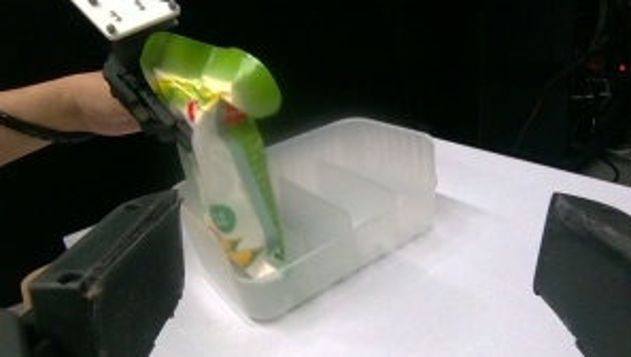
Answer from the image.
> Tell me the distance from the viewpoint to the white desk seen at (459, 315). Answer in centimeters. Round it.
The camera is 36 centimeters from the white desk seen at (459, 315).
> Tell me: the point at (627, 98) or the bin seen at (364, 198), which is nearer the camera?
It looks like the bin seen at (364, 198) is nearer.
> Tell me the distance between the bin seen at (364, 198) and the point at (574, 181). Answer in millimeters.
It comes to 244 millimeters.
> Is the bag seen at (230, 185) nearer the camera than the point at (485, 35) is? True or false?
true
